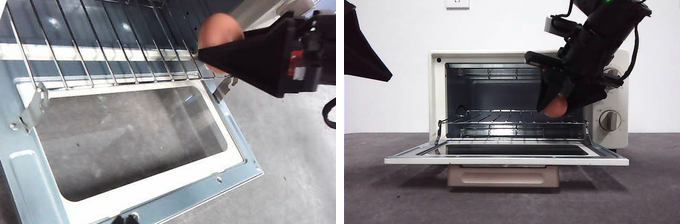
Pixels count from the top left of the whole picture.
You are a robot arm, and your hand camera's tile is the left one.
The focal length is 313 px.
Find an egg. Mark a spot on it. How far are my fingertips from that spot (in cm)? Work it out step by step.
Where the fingertips would meet: pixel (128, 223), depth ≈ 12.3 cm
Egg: pixel (218, 31), depth ≈ 31.8 cm
Forward = object depth - fingertip depth = 31.8 - 12.3 = 19.5 cm
Right of the fingertips ≈ 9.3 cm
Down from the fingertips ≈ -14.8 cm
Total distance = √(forward² + right² + down²) = √(19.5² + 9.3² + (-14.8)²) = 26.2 cm
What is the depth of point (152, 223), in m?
0.267
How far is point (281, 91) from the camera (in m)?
0.277
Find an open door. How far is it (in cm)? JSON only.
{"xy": [38, 190], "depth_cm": 22.2}
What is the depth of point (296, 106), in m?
0.630
